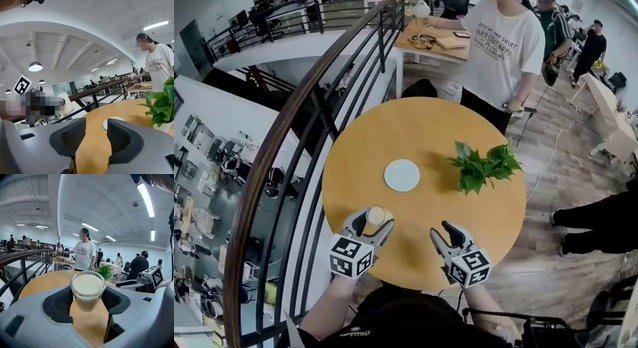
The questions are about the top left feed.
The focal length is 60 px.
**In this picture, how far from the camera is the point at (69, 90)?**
It's about 6.37 m away.

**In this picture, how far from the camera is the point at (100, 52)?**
It's about 4.45 m away.

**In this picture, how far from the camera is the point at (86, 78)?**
It's about 6.37 m away.

